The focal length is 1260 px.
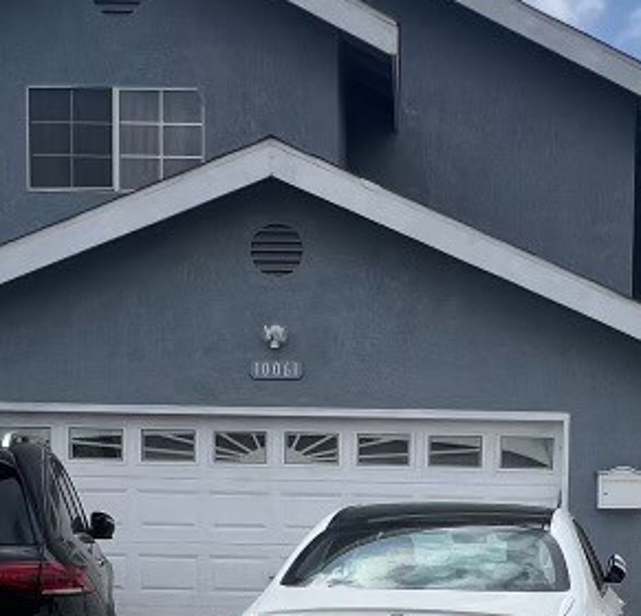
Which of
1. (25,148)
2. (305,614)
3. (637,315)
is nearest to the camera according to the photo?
(305,614)

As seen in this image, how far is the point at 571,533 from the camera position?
601 centimetres

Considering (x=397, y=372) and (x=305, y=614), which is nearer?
(x=305, y=614)

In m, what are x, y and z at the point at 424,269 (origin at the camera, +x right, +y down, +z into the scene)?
(0.79, -0.29, 9.66)

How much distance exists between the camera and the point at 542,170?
13.1 meters

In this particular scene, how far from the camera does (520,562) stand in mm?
5628

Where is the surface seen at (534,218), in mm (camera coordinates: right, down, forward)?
(2198, -919, 13089)

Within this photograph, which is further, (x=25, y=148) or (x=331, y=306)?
(x=25, y=148)

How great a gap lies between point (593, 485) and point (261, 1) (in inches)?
225

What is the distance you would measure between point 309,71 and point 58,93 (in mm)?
2446

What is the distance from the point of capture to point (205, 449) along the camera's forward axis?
9737 mm

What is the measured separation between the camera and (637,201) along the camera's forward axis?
1418cm

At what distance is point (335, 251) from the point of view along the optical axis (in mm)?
9707

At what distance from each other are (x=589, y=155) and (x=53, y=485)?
330 inches

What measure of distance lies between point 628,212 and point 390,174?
2477 millimetres

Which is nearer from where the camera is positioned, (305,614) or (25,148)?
(305,614)

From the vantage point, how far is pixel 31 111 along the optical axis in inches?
481

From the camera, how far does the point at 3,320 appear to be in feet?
32.0

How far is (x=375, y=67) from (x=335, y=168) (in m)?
3.54

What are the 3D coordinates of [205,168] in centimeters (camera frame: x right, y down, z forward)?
(-86, -104, 940)

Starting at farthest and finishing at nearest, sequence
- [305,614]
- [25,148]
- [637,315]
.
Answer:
[25,148] > [637,315] > [305,614]

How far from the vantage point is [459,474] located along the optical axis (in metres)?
9.61

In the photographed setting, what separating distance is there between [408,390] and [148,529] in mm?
2269
